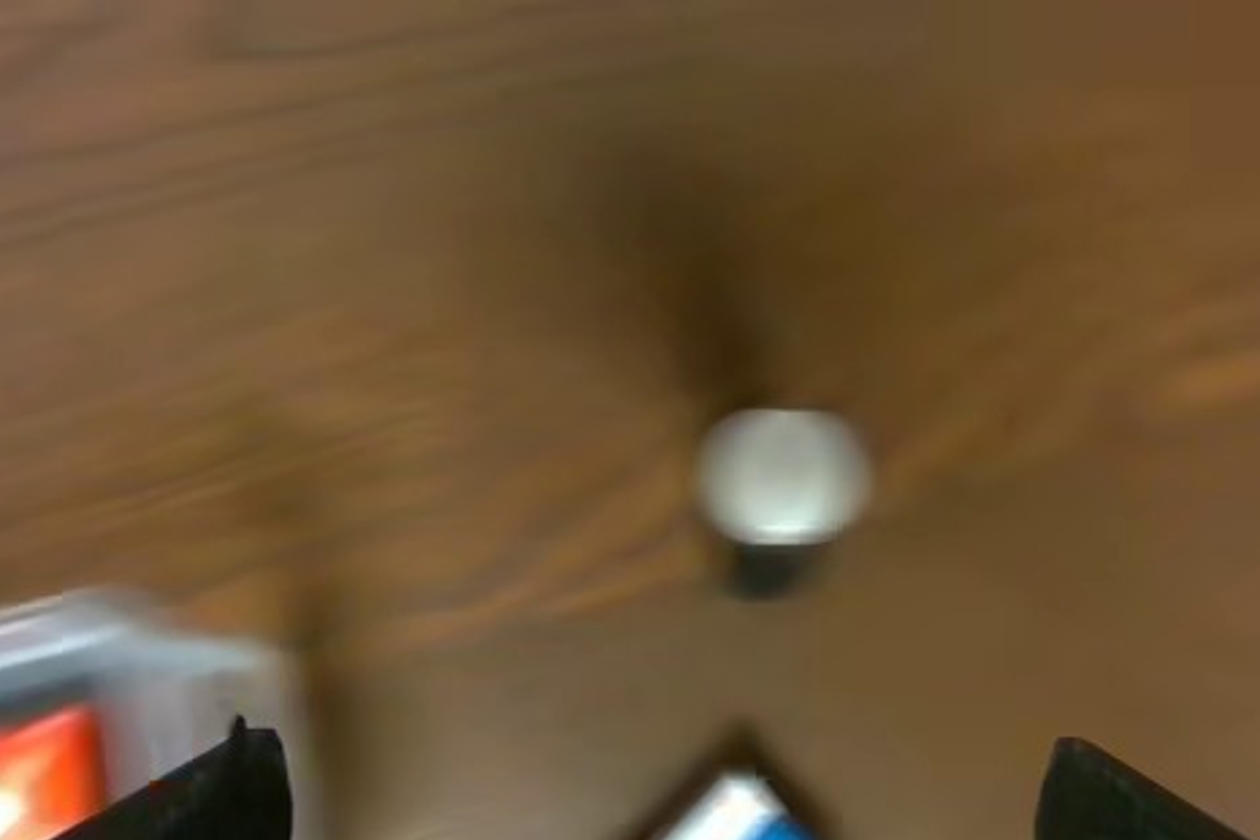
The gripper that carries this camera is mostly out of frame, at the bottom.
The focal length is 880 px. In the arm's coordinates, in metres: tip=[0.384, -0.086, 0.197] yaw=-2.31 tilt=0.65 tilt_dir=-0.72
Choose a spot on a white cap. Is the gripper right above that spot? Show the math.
White cap: pixel (781, 456)
Where the gripper would land: (675, 721)
Error right in the picture ≈ 0.025 m
Error up in the picture ≈ 0.063 m
Picture right, in the arm's axes = (cos(yaw), sin(yaw)) = (cos(-2.31), sin(-2.31)) = (-0.674, -0.739)
Picture up, in the arm's axes = (-sin(yaw), cos(yaw)) = (0.739, -0.674)
Move = error right × picture right + error up × picture up = 0.025 × (-0.674, -0.739) + 0.063 × (0.739, -0.674) = (0.030, -0.061) m
New position = tip + move = (0.384, -0.086) + (0.030, -0.061) = (0.414, -0.147) m
Distance to move = √(0.030² + (-0.061)²) = 0.068 m
Lined up (within 0.02 m)? 0.068 ≥ 0.02, so no
